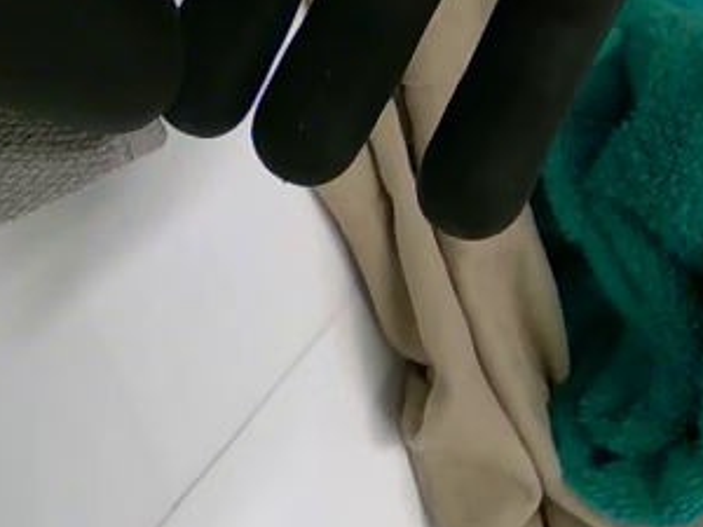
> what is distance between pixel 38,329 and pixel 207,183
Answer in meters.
0.071 meters
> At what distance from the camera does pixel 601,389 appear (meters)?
0.318 meters
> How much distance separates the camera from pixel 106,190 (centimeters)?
22.1 centimeters
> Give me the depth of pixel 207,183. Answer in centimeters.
25.3 centimeters
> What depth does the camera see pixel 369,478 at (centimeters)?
31.5 centimeters
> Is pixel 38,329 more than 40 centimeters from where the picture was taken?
No
